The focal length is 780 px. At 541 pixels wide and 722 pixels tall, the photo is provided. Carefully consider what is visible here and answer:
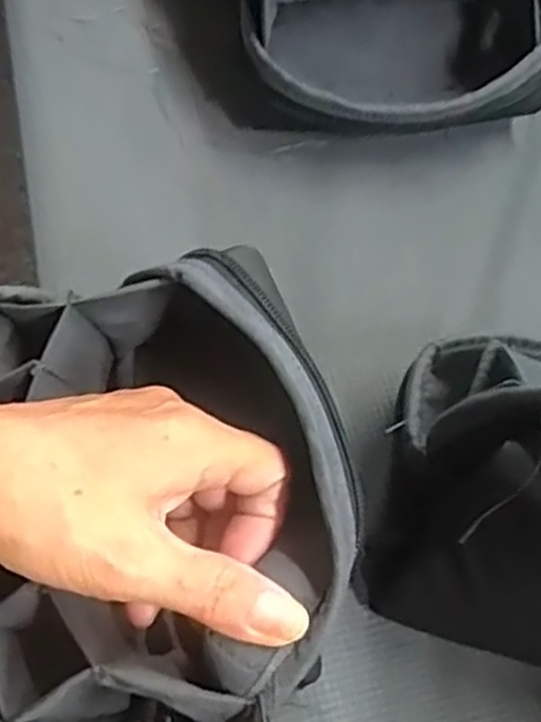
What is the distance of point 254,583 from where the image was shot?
0.722 feet

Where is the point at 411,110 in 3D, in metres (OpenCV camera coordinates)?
(0.071, -0.127, 0.407)

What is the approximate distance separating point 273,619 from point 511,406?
0.10 m

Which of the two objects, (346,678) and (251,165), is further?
(251,165)

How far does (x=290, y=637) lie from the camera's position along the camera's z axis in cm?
21.9

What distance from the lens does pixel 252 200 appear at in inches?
16.75

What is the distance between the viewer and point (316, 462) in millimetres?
234

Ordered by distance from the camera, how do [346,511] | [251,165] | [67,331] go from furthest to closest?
[251,165] → [67,331] → [346,511]

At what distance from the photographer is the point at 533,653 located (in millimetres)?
290

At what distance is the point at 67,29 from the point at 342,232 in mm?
210

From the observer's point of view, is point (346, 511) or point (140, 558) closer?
point (140, 558)

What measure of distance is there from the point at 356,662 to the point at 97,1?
0.41 metres

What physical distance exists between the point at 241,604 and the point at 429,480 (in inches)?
3.89

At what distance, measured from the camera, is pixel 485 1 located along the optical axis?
0.46m

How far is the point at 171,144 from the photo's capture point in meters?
0.44

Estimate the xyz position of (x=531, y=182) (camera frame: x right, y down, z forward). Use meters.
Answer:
(0.144, -0.099, 0.451)

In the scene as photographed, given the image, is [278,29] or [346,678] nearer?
[346,678]

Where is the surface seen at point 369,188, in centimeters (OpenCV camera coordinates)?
(5.3, -9.4, 43.7)

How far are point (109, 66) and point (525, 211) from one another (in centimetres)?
25.2

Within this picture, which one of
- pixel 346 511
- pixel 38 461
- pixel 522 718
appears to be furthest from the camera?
pixel 522 718

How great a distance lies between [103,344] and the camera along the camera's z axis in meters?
0.31

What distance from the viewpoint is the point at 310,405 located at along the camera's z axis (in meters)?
0.24

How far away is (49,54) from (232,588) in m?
0.36
